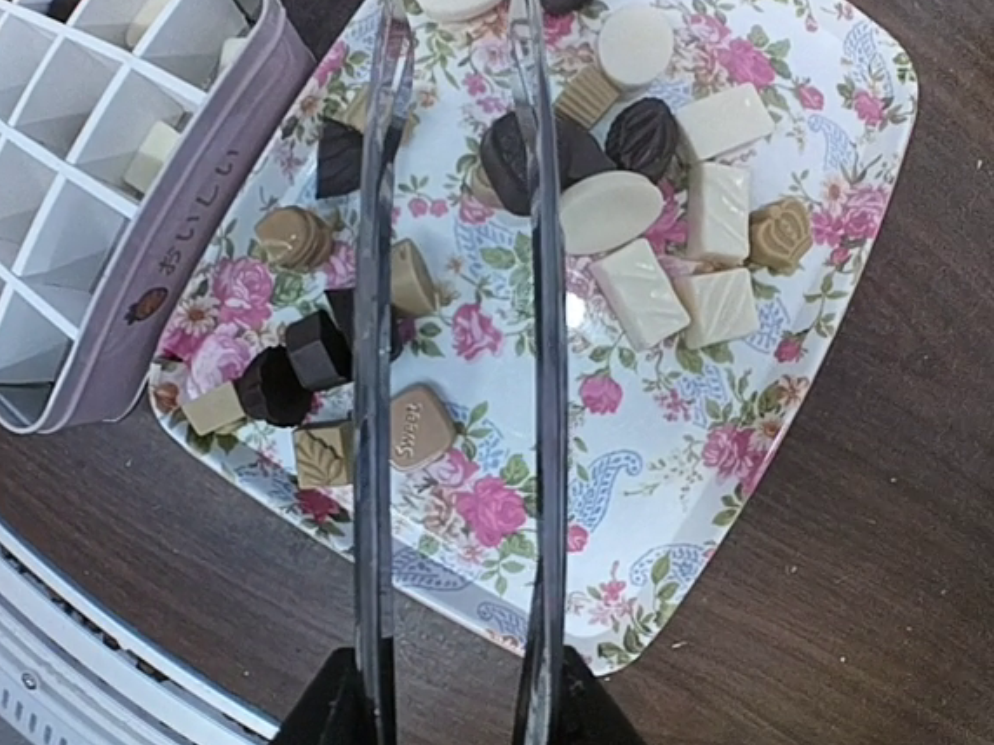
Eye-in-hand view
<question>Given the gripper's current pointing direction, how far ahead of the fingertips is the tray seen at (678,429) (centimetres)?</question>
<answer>The tray seen at (678,429) lies ahead of the gripper tips, along the gripper axis, by 11 centimetres.</answer>
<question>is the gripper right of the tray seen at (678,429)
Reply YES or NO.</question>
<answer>NO</answer>
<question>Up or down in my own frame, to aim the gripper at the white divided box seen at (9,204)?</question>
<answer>In the gripper's frame, pointing straight at the white divided box seen at (9,204) requires the gripper to move up.</answer>
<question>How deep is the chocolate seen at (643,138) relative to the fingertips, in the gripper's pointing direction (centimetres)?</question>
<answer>For the fingertips to be even with the chocolate seen at (643,138), the arm must advance 14 centimetres.</answer>
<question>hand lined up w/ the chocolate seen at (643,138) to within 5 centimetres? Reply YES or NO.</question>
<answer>NO</answer>
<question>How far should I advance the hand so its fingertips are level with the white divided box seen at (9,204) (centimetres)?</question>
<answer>The axial distance from the jaws to the white divided box seen at (9,204) is 14 centimetres.</answer>
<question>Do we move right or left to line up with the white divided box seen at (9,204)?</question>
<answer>To grasp the white divided box seen at (9,204), the jaws have to slide left.</answer>
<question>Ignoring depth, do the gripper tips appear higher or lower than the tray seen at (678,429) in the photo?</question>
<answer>The gripper tips are lower in the photo.</answer>
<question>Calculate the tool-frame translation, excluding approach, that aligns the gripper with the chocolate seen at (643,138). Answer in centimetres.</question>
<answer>To center the chocolate seen at (643,138) on the tool axis, the gripper moves 7 centimetres to the right and 8 centimetres up.</answer>
